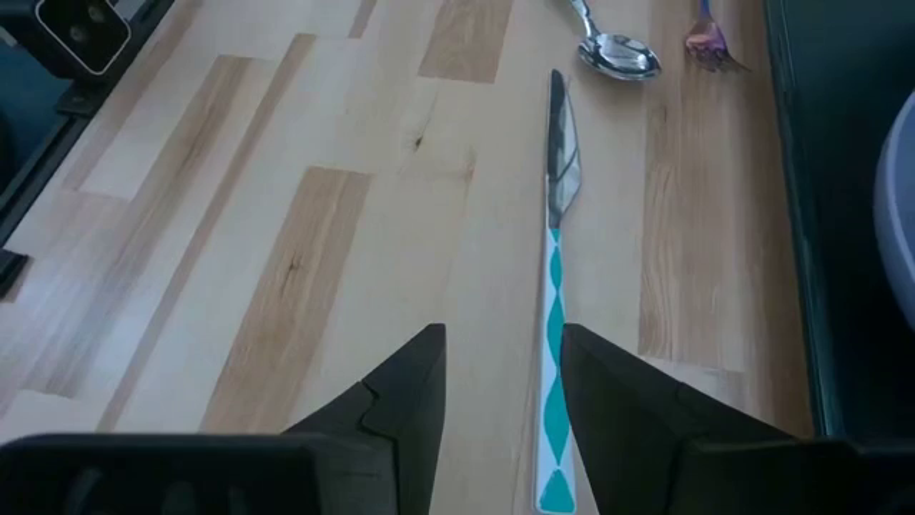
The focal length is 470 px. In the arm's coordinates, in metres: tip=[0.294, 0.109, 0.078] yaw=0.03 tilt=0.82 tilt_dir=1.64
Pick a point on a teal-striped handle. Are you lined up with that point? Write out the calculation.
Teal-striped handle: at (554, 484)
Spot straight below the gripper: (492, 406)
Gap right in the image ~ 0.022 m
Gap up in the image ~ -0.029 m
Image right, in the arm's axes = (cos(yaw), sin(yaw)) = (cos(0.03), sin(0.03)) = (1.000, 0.030)
Image up, in the arm's axes = (-sin(yaw), cos(yaw)) = (-0.030, 1.000)
Move = gap right * image right + gap up * image up = 0.022 * (1.000, 0.030) + (-0.029) * (-0.030, 1.000) = (0.023, -0.028) m
Goal = tip + move = (0.294, 0.109) + (0.023, -0.028) = (0.317, 0.081) m
Length of the move = sqrt(0.023**2 + (-0.028)**2) = 0.036 m
Lined up (within 0.02 m)? 0.036 >= 0.02, so no
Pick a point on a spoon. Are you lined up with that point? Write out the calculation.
Spoon: at (615, 55)
Spot straight below the gripper: (492, 406)
Gap right in the image ~ 0.073 m
Gap up in the image ~ 0.186 m
Image right, in the arm's axes = (cos(yaw), sin(yaw)) = (cos(0.03), sin(0.03)) = (1.000, 0.030)
Image up, in the arm's axes = (-sin(yaw), cos(yaw)) = (-0.030, 1.000)
Move = gap right * image right + gap up * image up = 0.073 * (1.000, 0.030) + 0.186 * (-0.030, 1.000) = (0.067, 0.188) m
Goal = tip + move = (0.294, 0.109) + (0.067, 0.188) = (0.361, 0.297) m
Length of the move = sqrt(0.067**2 + 0.188**2) = 0.200 m
Lined up (within 0.02 m)? 0.200 >= 0.02, so no
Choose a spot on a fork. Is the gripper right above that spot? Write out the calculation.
Fork: at (706, 45)
Spot straight below the gripper: (492, 406)
Gap right in the image ~ 0.133 m
Gap up in the image ~ 0.207 m
Image right, in the arm's axes = (cos(yaw), sin(yaw)) = (cos(0.03), sin(0.03)) = (1.000, 0.030)
Image up, in the arm's axes = (-sin(yaw), cos(yaw)) = (-0.030, 1.000)
Move = gap right * image right + gap up * image up = 0.133 * (1.000, 0.030) + 0.207 * (-0.030, 1.000) = (0.127, 0.211) m
Goal = tip + move = (0.294, 0.109) + (0.127, 0.211) = (0.421, 0.320) m
Length of the move = sqrt(0.127**2 + 0.211**2) = 0.246 m
Lined up (within 0.02 m)? 0.246 >= 0.02, so no
